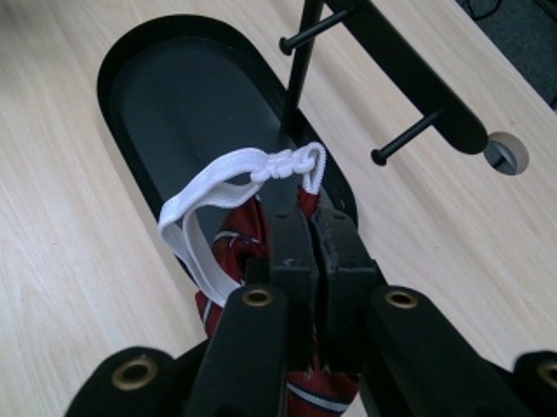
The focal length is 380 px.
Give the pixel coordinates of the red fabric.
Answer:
(237, 249)

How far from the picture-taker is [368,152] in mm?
372

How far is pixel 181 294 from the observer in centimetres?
31.0

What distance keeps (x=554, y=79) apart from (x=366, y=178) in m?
1.32

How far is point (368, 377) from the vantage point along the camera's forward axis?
0.244 feet

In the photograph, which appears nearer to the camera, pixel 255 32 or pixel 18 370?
pixel 18 370

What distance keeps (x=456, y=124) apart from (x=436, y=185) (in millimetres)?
209

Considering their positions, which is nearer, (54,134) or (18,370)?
(18,370)

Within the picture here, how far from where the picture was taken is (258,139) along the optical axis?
359mm

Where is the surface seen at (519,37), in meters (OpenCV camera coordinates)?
(0.838, -0.598, 1.328)

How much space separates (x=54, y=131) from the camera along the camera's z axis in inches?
13.46

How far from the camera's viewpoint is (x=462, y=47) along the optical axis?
42.6cm

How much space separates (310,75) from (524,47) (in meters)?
1.30

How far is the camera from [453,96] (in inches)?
6.47

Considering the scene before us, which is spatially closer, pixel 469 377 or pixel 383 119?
pixel 469 377

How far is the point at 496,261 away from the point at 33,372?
400 mm

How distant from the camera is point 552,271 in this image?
35.4 cm

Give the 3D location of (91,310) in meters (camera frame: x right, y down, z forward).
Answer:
(-0.150, 0.082, 0.298)
